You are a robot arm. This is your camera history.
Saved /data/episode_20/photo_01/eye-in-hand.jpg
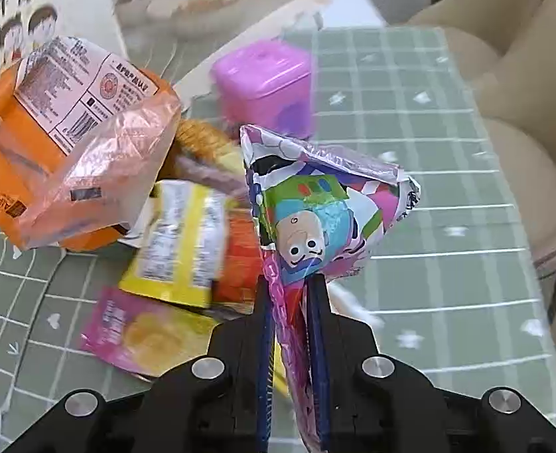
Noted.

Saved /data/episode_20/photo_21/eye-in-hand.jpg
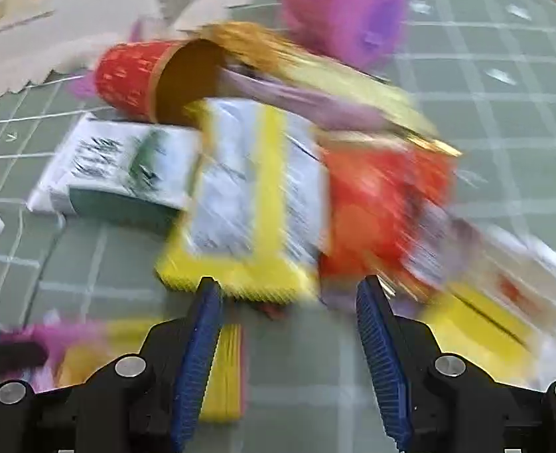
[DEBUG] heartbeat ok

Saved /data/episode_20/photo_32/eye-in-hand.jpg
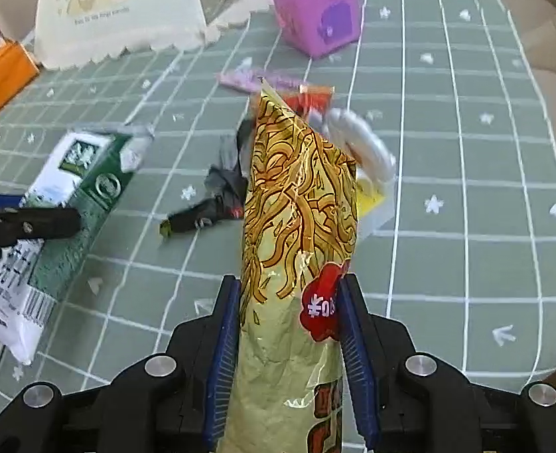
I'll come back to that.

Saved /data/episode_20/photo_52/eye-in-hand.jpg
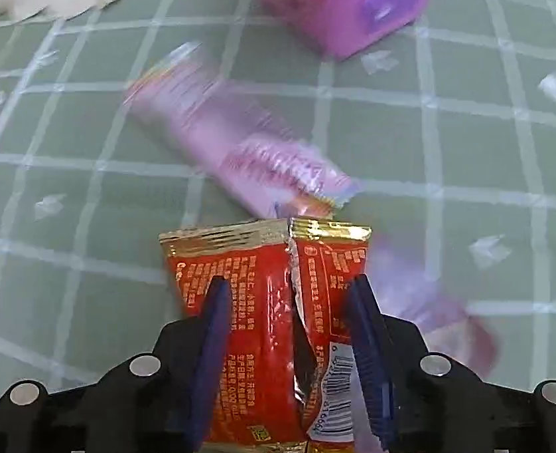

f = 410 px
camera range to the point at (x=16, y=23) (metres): 0.226
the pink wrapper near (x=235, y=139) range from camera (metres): 0.177
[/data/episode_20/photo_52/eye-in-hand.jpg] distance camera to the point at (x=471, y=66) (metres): 0.180
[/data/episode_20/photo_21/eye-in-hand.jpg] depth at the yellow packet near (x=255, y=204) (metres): 0.186
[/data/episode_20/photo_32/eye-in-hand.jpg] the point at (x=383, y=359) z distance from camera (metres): 0.084
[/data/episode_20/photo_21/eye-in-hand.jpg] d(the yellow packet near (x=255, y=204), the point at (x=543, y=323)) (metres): 0.135
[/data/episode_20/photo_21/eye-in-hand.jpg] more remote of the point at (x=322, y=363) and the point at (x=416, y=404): point at (x=322, y=363)
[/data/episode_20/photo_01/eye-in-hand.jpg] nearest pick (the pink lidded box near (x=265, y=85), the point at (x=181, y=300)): point at (x=181, y=300)
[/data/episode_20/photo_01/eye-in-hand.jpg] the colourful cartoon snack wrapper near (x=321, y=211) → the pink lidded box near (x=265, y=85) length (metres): 0.248
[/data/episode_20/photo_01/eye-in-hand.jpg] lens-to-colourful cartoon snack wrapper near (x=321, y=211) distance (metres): 0.119
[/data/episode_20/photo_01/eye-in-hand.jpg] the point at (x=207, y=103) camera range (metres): 0.483
